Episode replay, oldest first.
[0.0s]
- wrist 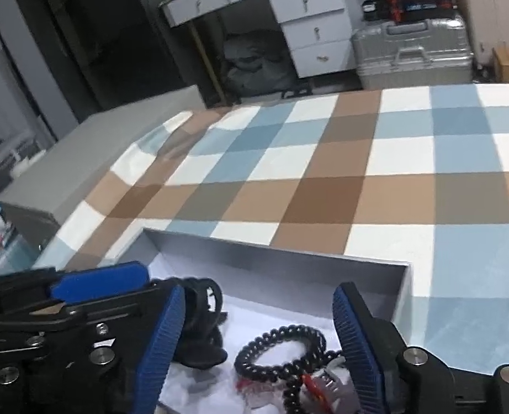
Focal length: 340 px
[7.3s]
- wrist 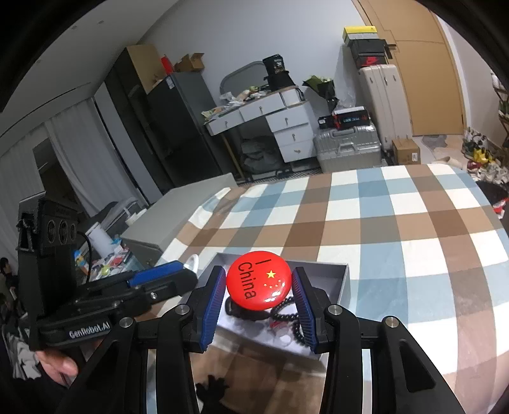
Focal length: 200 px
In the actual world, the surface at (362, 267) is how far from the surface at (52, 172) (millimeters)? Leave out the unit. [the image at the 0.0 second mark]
596
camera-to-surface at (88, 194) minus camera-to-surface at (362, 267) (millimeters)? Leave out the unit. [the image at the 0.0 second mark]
278
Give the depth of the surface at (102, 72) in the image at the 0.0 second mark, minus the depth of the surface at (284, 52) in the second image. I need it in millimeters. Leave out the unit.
793
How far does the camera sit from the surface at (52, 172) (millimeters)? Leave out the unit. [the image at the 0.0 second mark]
554
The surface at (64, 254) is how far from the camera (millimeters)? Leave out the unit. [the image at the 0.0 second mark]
376
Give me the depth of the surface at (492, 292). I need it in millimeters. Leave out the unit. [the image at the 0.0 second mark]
164
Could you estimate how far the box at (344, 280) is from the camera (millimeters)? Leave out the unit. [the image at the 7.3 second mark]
159
